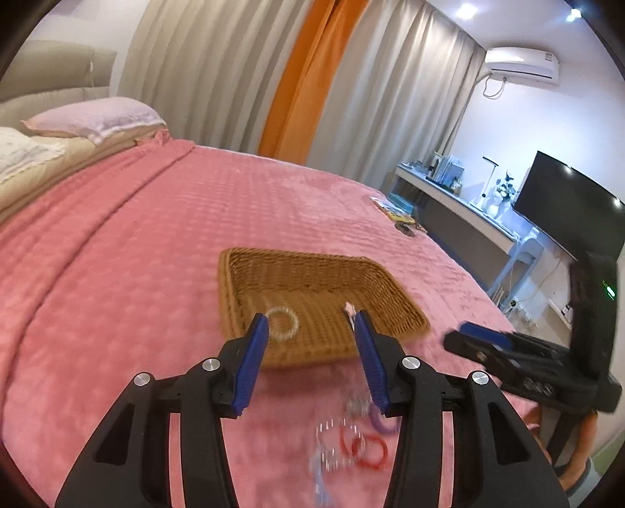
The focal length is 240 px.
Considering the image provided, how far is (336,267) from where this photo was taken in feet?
1.332

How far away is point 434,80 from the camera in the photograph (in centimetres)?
160.1

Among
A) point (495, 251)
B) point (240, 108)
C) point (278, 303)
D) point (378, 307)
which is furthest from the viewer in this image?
point (240, 108)

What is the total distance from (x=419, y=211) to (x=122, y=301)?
2400 mm

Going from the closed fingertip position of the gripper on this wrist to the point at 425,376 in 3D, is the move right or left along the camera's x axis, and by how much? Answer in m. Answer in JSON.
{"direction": "right", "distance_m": 0.038}

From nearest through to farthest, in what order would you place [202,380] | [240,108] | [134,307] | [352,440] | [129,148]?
1. [202,380]
2. [352,440]
3. [134,307]
4. [129,148]
5. [240,108]

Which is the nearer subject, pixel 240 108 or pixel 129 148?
pixel 129 148

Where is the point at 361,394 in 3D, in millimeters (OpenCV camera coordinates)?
(61, 167, 260)

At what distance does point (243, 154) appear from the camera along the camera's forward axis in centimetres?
117.2

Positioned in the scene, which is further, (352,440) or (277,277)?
(277,277)

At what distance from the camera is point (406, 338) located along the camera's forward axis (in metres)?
0.285

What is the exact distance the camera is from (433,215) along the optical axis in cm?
210.4

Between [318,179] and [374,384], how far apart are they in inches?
45.86

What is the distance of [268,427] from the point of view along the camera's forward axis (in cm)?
19.5

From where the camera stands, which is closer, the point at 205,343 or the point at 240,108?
the point at 205,343

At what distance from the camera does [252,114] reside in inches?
61.93

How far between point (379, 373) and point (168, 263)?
37.1cm

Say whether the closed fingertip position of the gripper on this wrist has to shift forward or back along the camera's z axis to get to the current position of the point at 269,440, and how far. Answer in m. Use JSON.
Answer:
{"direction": "forward", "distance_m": 0.053}

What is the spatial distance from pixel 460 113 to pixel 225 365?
2.766m

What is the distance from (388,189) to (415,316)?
2058mm

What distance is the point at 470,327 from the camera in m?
0.191

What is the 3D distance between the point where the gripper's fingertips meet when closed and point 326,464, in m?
0.175

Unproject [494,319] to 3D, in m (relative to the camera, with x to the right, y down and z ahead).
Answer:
(0.530, 0.177, 0.536)

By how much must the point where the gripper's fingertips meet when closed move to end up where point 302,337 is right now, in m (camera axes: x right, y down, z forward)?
(-0.013, 0.067, 0.171)

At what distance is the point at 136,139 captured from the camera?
2.377 ft

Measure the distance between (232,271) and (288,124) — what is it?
5.583ft

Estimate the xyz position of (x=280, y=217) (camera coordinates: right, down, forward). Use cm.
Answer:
(-8.5, -10.9, 61.9)
